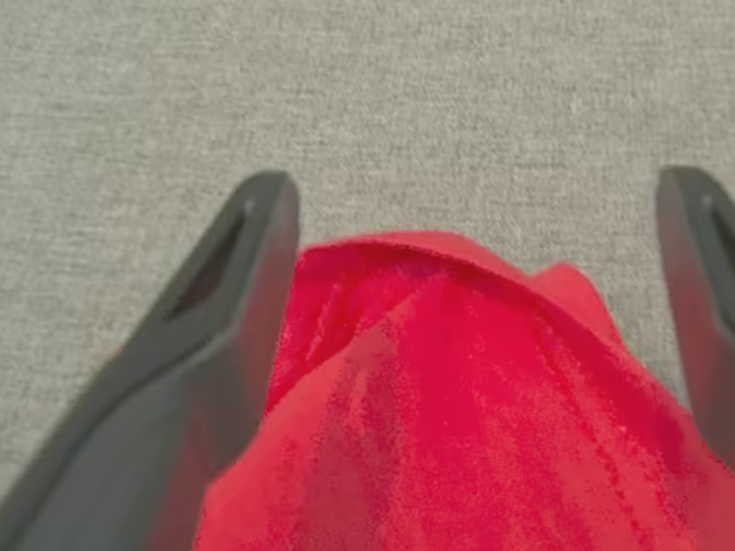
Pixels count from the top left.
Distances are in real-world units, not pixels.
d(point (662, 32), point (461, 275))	9.9 centimeters
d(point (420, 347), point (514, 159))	6.5 centimeters
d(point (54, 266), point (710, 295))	16.4 centimeters
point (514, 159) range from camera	20.4 centimeters
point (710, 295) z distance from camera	8.5 centimeters
